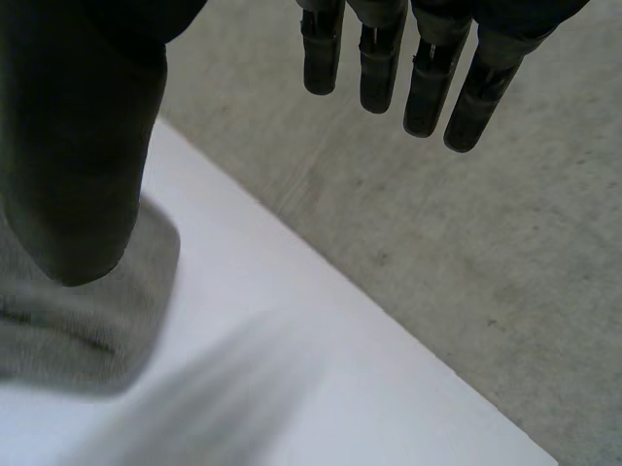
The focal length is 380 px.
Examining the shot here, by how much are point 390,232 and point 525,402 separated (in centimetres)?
34.6

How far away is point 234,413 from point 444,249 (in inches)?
16.45

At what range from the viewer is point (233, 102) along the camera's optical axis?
29.27 inches

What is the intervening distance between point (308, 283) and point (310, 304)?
0.154ft

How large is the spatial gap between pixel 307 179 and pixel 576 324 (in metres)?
0.486

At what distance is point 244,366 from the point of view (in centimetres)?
41.5

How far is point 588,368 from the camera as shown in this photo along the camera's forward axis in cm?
56.7

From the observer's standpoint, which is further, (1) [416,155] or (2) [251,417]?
(1) [416,155]

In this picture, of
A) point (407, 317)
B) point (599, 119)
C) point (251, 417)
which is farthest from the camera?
point (407, 317)

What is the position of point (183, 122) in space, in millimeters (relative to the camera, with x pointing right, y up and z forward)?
(-260, 224, 797)

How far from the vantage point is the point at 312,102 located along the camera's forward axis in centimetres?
68.1

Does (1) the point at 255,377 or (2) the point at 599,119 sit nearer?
(1) the point at 255,377

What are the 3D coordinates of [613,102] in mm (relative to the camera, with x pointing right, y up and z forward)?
(415, 173, 514)

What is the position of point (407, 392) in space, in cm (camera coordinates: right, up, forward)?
(13.7, -22.4, 52.4)

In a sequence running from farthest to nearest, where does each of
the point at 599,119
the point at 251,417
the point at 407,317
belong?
the point at 407,317 > the point at 599,119 > the point at 251,417

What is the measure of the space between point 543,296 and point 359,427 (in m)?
0.359

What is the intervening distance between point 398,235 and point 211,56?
50.1 centimetres

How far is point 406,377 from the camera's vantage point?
553 millimetres

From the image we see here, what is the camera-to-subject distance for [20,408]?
0.280m

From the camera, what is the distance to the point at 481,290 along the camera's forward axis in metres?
0.612

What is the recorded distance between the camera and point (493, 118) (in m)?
0.572

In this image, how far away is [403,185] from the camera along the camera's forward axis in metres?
0.639

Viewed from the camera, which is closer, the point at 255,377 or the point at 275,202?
the point at 255,377
